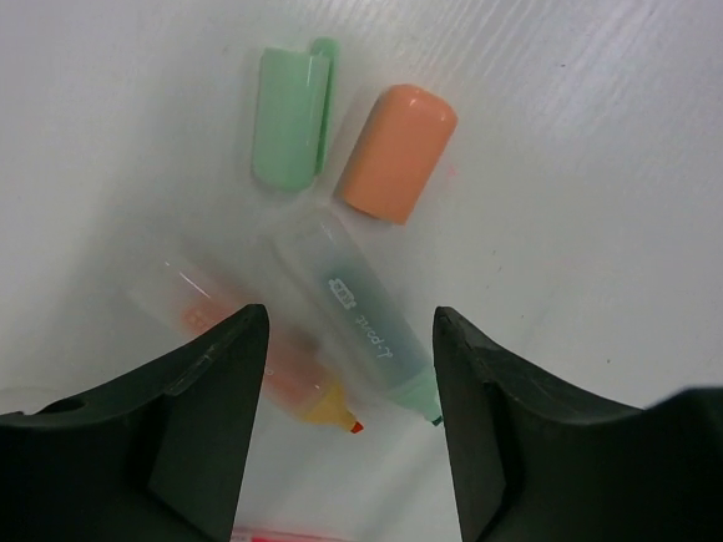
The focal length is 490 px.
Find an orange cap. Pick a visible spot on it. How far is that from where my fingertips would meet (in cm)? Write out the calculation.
Where the fingertips would meet: at (348, 315), depth ≈ 14.9 cm
Orange cap: at (395, 153), depth ≈ 14.8 cm
Ahead = object depth - fingertip depth = 14.8 - 14.9 = -0.1 cm
Right of the fingertips ≈ 1.4 cm
Down from the fingertips ≈ -4.9 cm
Distance = sqrt(ahead^2 + right^2 + down^2) = sqrt((-0.1)^2 + 1.4^2 + (-4.9)^2) = 5.1 cm
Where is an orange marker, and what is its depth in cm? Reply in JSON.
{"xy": [294, 373], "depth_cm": 18.4}
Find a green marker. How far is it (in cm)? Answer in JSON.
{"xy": [358, 319], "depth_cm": 17.5}
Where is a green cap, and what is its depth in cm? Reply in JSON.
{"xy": [293, 112], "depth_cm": 14.3}
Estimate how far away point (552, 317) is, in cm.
19.5
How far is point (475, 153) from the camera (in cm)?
16.6
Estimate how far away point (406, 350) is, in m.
0.182
